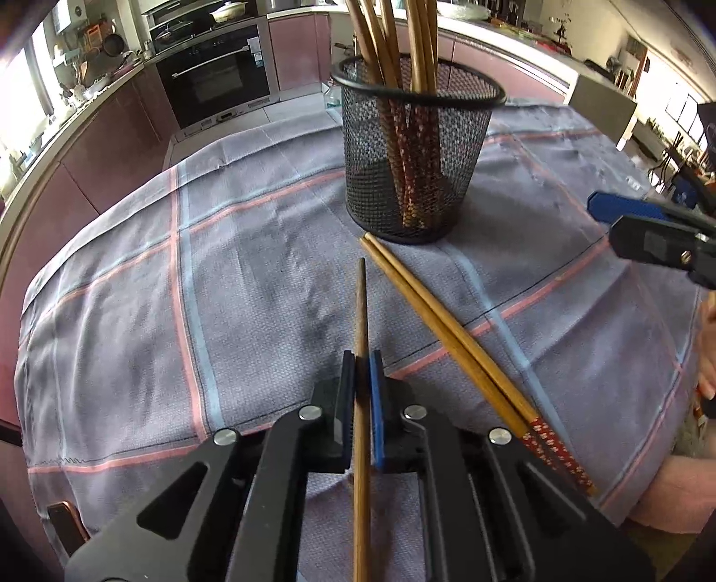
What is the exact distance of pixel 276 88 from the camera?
1668 millimetres

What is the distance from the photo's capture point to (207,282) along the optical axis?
157mm

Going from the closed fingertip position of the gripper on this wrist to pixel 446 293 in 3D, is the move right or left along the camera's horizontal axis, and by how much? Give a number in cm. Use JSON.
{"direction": "right", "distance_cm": 5.0}

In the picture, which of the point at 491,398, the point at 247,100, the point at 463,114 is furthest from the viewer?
the point at 247,100

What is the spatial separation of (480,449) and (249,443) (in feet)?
0.225

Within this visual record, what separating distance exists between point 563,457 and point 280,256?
208mm

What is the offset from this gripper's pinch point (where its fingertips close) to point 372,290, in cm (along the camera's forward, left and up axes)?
(2.5, -0.7, 3.4)

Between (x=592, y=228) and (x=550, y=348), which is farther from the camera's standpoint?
(x=592, y=228)

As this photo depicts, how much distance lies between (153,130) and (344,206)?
2004mm

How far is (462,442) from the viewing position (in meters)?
0.070

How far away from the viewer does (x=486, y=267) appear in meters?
0.161

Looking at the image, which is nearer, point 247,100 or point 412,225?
point 412,225

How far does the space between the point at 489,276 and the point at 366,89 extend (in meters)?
0.126

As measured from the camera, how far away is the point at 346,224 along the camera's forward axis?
0.179 meters

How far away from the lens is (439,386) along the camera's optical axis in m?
0.129

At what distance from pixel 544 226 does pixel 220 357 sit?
0.244m

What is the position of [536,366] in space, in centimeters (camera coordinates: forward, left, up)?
(13.1, -10.2, -4.5)

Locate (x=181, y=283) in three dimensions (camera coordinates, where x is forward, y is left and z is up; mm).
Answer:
(157, 121, 4)

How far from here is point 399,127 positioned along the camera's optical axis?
10.5 cm

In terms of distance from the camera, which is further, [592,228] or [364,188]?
[592,228]

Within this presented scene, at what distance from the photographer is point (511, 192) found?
0.197 metres

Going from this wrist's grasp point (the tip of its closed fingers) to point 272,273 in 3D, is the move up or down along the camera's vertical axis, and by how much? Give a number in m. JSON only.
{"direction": "up", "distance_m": 0.044}

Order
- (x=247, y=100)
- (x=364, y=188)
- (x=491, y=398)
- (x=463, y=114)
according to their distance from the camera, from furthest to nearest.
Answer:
1. (x=247, y=100)
2. (x=364, y=188)
3. (x=491, y=398)
4. (x=463, y=114)

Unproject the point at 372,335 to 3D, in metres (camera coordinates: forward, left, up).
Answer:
(0.142, -0.006, -0.024)

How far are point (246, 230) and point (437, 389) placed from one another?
15.6 centimetres

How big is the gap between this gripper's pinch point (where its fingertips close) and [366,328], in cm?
1.6

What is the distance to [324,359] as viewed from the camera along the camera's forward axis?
0.136 meters
